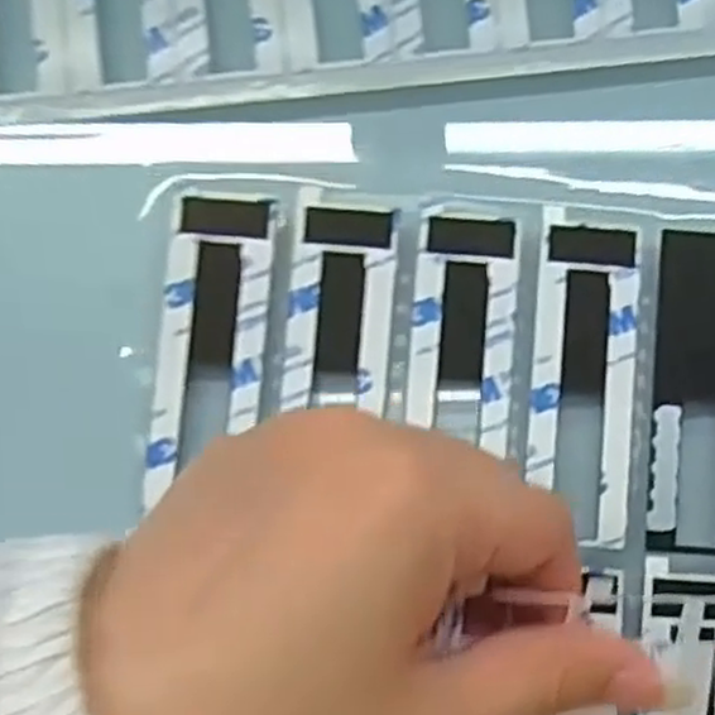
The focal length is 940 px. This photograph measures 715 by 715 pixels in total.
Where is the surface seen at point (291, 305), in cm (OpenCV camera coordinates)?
(-1.7, -1.3, 25.8)

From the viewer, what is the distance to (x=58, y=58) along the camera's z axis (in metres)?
0.277

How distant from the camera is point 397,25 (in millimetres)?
268

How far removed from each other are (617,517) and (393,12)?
15.0cm

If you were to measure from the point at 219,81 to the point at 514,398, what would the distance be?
118mm

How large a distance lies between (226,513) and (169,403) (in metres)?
0.082

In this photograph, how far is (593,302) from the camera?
0.249 m

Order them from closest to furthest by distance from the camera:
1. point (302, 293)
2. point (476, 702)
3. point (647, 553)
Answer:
point (476, 702) < point (647, 553) < point (302, 293)

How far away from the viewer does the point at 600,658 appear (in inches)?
7.53

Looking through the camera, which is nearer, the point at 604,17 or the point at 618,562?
the point at 618,562

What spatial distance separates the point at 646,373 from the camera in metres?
0.244

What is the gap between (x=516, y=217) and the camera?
0.837ft

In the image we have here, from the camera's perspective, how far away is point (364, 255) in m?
0.258

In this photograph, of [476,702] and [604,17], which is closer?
[476,702]

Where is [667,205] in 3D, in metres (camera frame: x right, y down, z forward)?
(0.084, -0.041, 0.251)

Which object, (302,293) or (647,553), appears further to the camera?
(302,293)

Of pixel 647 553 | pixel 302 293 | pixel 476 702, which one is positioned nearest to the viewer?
pixel 476 702

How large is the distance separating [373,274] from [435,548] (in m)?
0.106

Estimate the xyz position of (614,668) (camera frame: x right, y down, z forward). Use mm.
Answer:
(55, 67, 191)

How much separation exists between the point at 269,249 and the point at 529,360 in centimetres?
7.5

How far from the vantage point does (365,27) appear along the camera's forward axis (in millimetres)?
269

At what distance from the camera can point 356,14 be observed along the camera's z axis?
271mm

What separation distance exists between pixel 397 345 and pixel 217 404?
1.96 inches
